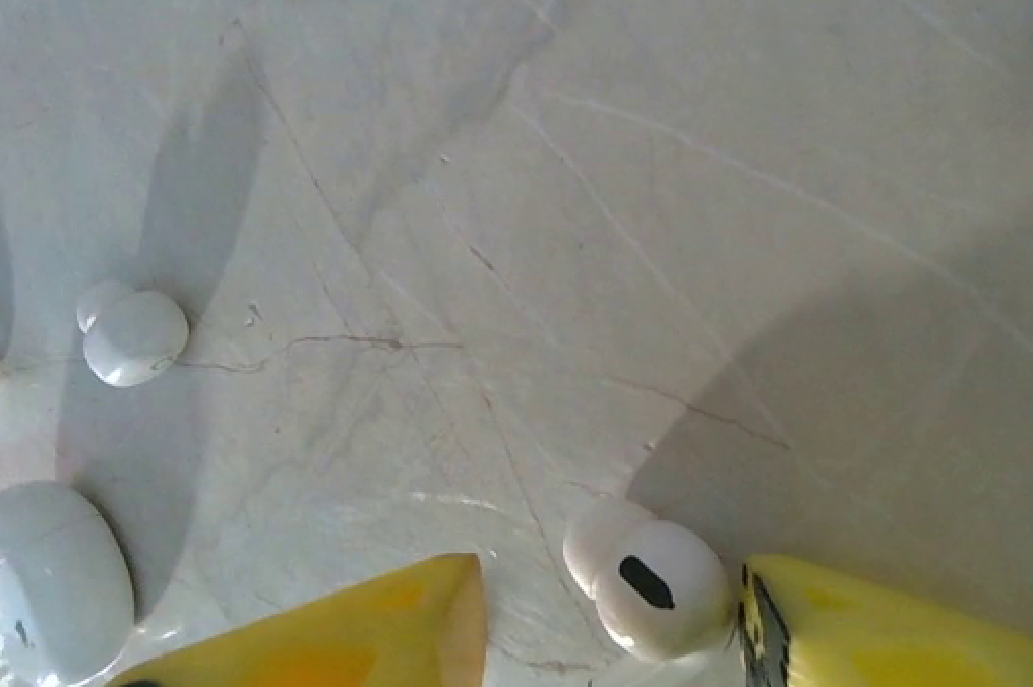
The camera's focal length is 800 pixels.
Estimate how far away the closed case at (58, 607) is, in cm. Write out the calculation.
Physical size ≈ 4.9 cm
Endpoints: (14, 485), (87, 684)
Size in pixels = √((87 − 14)² + (684 − 485)²) = 212 px
Distance = focal length × physical size / size in pixels = 800 × 4.9 / 212 = 18.5 cm
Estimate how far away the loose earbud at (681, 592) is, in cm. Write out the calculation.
Physical size ≈ 1.5 cm
Endpoints: (599, 609), (728, 584)
Size in pixels = √((728 − 599)² + (609 − 584)²) = 131 px
Distance = focal length × physical size / size in pixels = 800 × 1.5 / 131 = 9.2 cm
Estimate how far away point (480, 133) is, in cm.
10.5
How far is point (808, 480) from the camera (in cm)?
9.0
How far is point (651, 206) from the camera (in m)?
0.09
